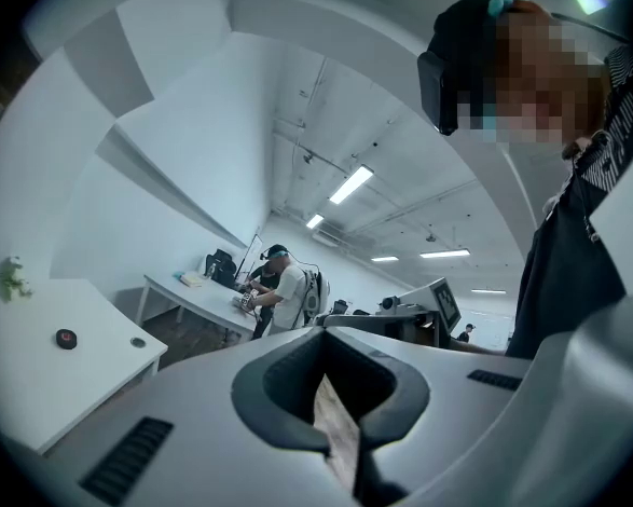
Comparing the spot at pixel (404, 265) with the spot at pixel (321, 351), the object at greater depth is the spot at pixel (404, 265).
Comparing the spot at pixel (255, 360) with the spot at pixel (256, 166), the object at greater depth is the spot at pixel (256, 166).
Comparing the spot at pixel (361, 261) with the spot at pixel (181, 201), the object at greater depth is the spot at pixel (361, 261).
In this image, the depth of the spot at pixel (446, 182) is roughly 1.76 metres.
A straight line from the spot at pixel (446, 182) to the spot at pixel (181, 201) would be 3.01 metres long.
